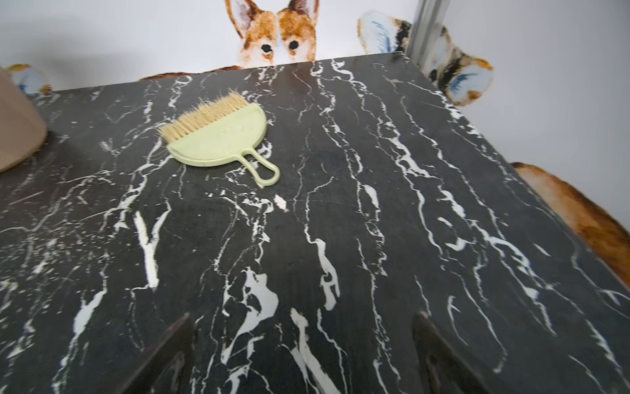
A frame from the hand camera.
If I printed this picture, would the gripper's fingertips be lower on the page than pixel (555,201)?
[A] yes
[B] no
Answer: A
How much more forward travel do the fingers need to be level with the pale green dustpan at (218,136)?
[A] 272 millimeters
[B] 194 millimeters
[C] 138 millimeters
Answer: B
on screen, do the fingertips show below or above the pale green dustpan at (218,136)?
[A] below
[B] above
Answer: A
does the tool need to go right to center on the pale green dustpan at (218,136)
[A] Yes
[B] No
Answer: B
